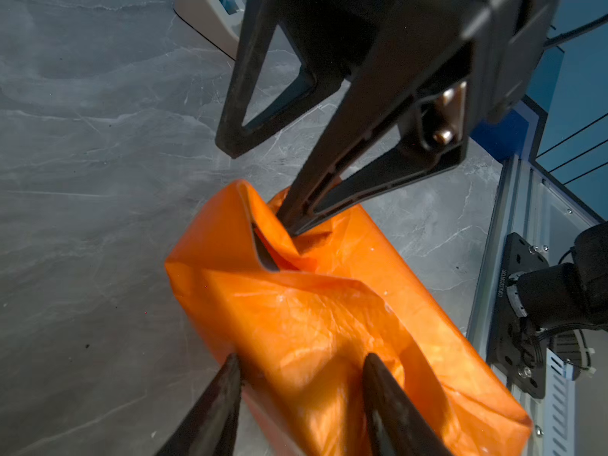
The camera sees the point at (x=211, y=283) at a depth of 9 cm.
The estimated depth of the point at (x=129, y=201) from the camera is 21 cm.
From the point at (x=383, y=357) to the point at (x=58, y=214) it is 24 cm.
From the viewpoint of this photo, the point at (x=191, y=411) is 7 cm away.
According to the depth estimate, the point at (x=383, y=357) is 9 cm from the camera.
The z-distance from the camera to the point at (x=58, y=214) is 19 cm.
